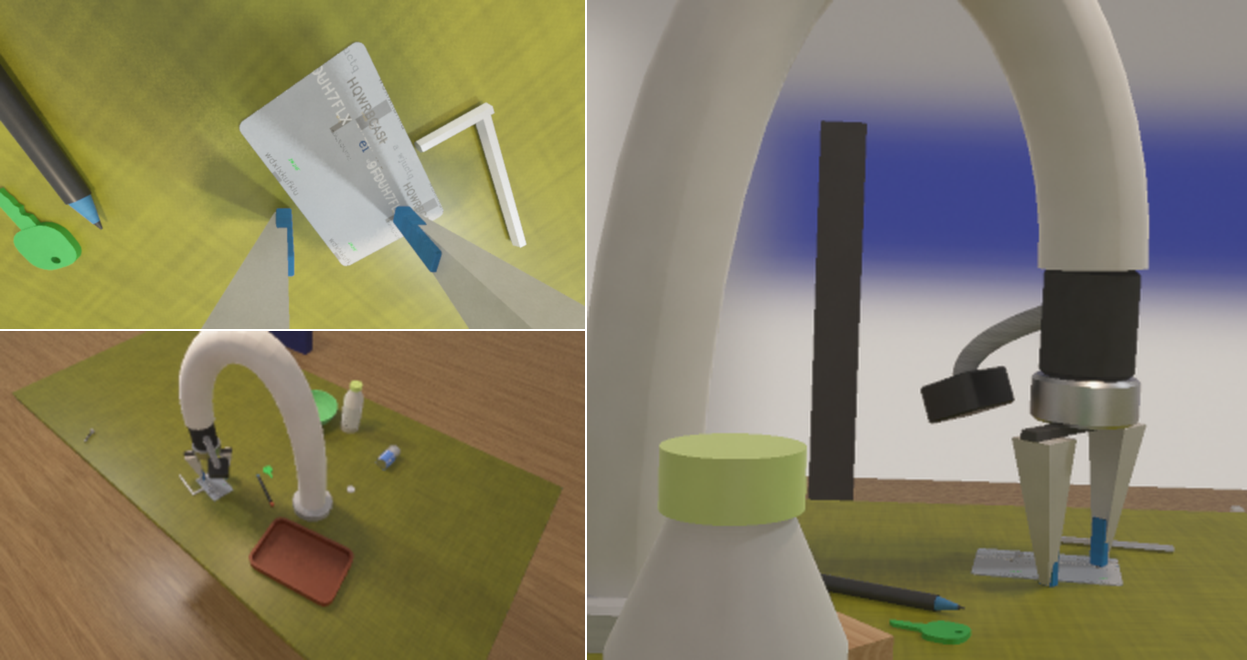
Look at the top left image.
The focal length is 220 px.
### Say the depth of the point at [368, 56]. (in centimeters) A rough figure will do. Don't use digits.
eight centimetres

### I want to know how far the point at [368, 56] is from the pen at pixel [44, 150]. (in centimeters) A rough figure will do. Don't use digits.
twelve centimetres

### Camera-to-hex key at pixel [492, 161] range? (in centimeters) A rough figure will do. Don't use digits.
nine centimetres

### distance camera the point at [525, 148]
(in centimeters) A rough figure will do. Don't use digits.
ten centimetres

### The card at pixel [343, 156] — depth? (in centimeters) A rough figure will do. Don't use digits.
nine centimetres

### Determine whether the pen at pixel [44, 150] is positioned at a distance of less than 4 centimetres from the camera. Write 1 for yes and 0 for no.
0

